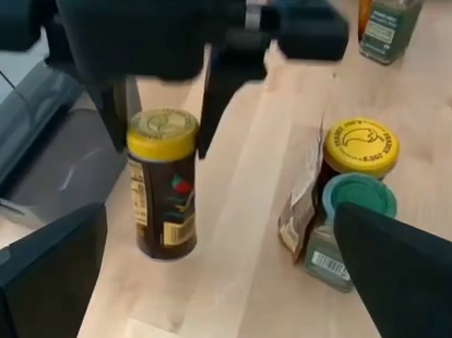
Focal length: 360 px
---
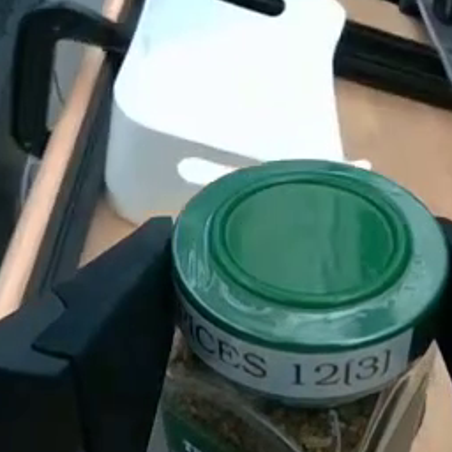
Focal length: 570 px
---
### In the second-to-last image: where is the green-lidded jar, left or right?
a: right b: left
a

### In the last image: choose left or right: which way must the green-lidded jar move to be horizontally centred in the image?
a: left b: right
a

